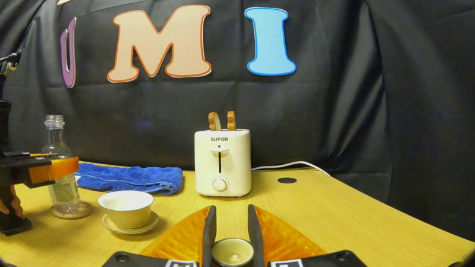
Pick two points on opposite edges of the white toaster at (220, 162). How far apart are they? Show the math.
Physical size ≈ 12.8 cm
Edges: (195, 163), (251, 162)
Size in pixels = √((251 - 195)² + (163 - 162)²) = 56 px
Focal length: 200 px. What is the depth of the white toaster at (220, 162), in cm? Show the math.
Distance from the camera = focal length × physical size / size in pixels = 200 × 12.8 / 56 = 45.7 cm
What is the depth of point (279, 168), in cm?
68.1
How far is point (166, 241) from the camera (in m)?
0.085
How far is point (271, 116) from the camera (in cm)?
65.0
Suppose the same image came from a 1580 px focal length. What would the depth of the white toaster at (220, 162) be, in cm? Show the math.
Distance from the camera = focal length × physical size / size in pixels = 1580 × 12.8 / 56 = 361.1 cm
